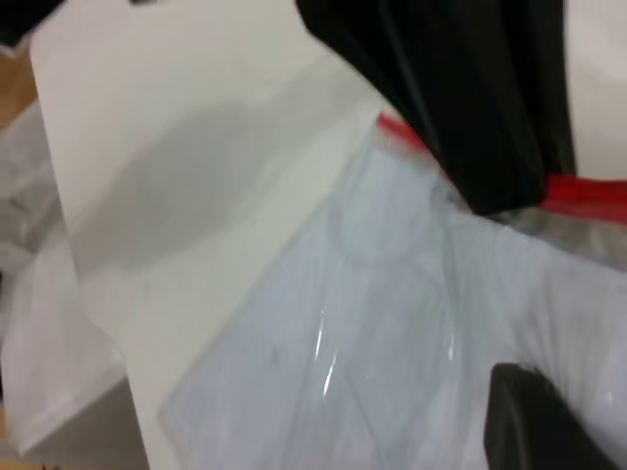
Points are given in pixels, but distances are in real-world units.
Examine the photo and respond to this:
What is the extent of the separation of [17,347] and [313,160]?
2.707 ft

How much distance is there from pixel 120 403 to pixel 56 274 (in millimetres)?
274

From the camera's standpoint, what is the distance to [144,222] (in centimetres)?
46.1

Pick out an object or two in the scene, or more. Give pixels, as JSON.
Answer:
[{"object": "bag", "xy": [392, 323]}]

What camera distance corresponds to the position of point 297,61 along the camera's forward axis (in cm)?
43.9

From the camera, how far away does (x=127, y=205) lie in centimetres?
47.9

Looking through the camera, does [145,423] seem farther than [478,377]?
Yes

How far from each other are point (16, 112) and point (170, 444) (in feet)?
3.937

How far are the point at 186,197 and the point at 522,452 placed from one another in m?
0.383

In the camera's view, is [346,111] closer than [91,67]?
Yes

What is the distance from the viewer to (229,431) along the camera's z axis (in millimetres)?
343

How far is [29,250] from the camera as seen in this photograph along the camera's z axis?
110.0 centimetres

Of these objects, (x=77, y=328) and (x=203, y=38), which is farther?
(x=77, y=328)

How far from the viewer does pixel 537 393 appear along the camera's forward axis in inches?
4.24

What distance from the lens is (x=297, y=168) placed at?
1.311 feet

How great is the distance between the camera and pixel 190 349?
0.388 m

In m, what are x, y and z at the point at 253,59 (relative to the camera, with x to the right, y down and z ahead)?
(-0.043, -0.141, 0.467)

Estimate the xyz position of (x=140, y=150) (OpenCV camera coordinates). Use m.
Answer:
(-0.140, -0.075, 0.498)
